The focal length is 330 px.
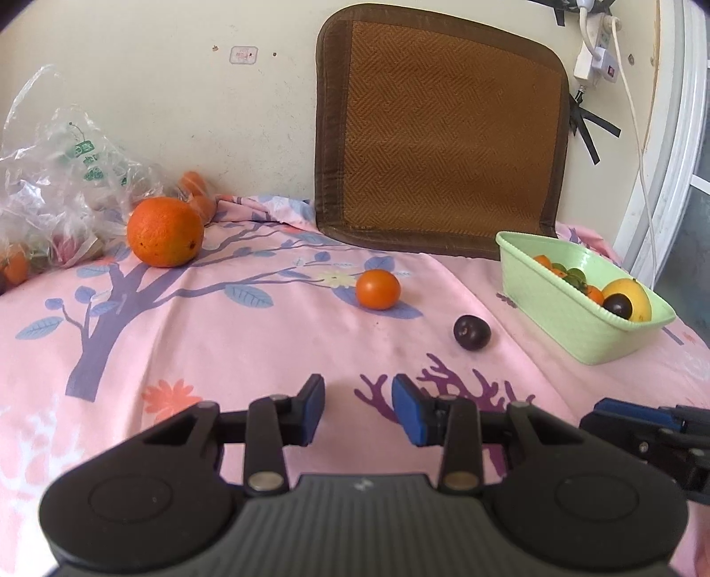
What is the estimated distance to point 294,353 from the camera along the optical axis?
0.629 ft

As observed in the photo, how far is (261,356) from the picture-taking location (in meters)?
0.184

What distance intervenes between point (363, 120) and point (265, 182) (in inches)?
5.91

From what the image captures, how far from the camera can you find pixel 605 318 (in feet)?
0.606

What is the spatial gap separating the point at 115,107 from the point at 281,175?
266mm

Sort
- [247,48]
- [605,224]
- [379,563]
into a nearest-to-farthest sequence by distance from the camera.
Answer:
[379,563]
[247,48]
[605,224]

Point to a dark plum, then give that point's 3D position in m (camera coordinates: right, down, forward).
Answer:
(471, 333), at (0.072, 0.019, 0.211)

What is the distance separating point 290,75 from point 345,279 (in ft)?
0.907

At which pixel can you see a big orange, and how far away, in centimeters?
(165,232), 22.9 centimeters

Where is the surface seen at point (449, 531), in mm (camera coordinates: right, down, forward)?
(14, 37, 44)

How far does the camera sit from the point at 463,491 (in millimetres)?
55

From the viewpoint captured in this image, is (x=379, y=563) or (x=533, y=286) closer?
(x=379, y=563)

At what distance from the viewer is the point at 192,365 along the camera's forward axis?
0.546ft

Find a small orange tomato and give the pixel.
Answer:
(377, 290)

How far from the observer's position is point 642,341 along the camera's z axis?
22.3 centimetres

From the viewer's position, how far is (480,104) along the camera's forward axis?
37.0cm

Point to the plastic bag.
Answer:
(58,178)

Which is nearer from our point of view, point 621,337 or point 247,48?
point 621,337

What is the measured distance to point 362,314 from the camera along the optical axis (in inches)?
9.35

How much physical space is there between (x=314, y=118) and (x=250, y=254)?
20.5 centimetres

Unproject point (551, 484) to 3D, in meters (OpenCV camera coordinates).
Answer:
(0.038, 0.036, 0.051)

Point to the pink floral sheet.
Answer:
[266, 346]
